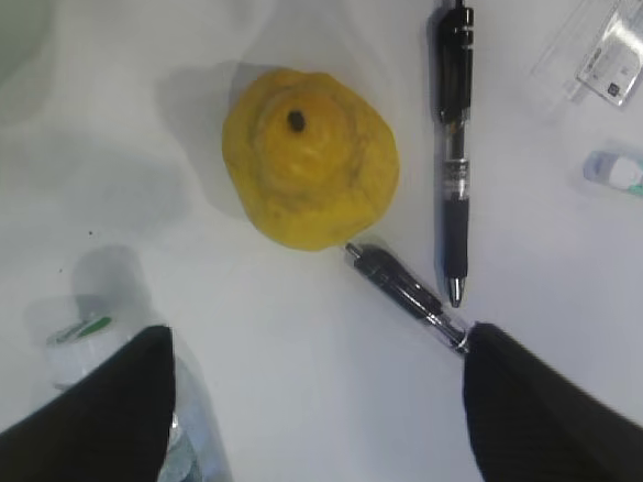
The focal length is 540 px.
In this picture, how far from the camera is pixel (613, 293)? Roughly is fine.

28 centimeters from the camera.

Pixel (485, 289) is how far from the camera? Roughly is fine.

Around 27 centimeters.

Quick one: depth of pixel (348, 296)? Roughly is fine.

Pixel (348, 296) sits about 27 centimeters away.

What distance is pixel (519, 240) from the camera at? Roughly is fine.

Pixel (519, 240) sits about 27 centimeters away.

